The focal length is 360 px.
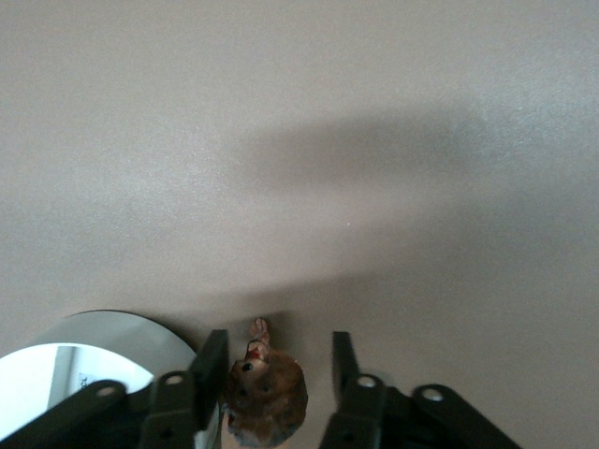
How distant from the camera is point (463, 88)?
0.177 metres

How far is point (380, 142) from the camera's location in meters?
0.181

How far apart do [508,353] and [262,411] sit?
143 millimetres

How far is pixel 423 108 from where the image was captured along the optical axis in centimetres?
17.8

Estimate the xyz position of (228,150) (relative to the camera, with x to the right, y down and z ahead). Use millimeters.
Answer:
(-37, -39, 182)

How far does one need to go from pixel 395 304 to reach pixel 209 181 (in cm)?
11.7

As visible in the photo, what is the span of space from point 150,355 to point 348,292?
0.103 m

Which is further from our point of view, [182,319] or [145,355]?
[182,319]

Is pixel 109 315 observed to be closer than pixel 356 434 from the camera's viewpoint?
No

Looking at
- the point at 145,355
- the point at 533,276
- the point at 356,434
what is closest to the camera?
the point at 356,434

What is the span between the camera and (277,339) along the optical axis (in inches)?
7.77

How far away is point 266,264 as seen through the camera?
0.191m

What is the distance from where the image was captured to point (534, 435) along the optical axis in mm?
205

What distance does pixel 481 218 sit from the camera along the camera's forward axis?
187 mm

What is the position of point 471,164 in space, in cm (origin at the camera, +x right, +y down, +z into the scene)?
(8.5, -3.3, 18.2)

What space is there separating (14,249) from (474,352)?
25.3 cm

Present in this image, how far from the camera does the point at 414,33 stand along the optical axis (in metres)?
0.173

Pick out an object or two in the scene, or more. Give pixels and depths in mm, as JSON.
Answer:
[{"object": "lion", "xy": [268, 398], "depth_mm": 136}]
